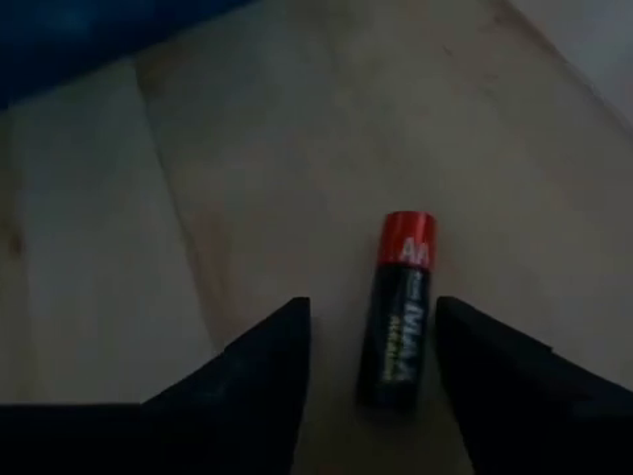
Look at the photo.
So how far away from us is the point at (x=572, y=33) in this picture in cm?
13.9 centimetres
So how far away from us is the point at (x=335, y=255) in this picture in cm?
11.5 centimetres
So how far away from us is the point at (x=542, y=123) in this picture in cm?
12.6 centimetres
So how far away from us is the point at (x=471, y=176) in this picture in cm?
12.1 centimetres
